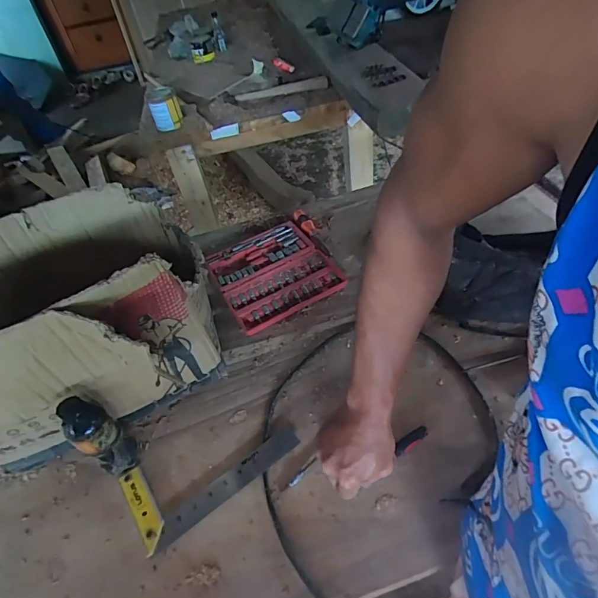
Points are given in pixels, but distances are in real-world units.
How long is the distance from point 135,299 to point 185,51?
1864 mm

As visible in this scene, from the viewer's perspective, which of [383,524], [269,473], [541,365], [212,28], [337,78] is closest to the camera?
[541,365]

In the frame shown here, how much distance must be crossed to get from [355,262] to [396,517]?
1.690 feet

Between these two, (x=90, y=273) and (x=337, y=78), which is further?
(x=337, y=78)

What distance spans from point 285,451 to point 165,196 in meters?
2.090

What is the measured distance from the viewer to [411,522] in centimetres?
53.3

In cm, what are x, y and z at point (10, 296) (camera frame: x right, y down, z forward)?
(-54.4, -0.4, 77.7)

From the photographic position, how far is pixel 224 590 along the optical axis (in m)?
0.512

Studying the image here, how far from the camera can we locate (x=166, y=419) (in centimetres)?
69.1

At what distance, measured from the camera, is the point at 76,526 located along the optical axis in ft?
1.932

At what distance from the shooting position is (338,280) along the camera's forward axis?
33.59 inches

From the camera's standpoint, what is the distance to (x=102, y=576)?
540 mm

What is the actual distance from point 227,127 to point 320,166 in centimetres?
122.8

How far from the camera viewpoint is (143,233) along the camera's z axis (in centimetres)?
80.3

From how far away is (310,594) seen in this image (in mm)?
496

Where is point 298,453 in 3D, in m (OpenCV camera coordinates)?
(0.000, 0.231, 0.616)

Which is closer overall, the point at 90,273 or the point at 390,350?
the point at 390,350

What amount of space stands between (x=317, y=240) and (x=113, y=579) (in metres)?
0.704

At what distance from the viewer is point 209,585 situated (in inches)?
20.37

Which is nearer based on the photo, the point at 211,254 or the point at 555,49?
the point at 555,49

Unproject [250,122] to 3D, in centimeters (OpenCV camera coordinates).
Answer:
(-17.3, -62.5, 145.4)

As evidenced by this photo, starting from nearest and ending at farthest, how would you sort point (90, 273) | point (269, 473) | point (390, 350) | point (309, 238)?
point (390, 350)
point (269, 473)
point (90, 273)
point (309, 238)

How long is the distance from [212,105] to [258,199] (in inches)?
35.89
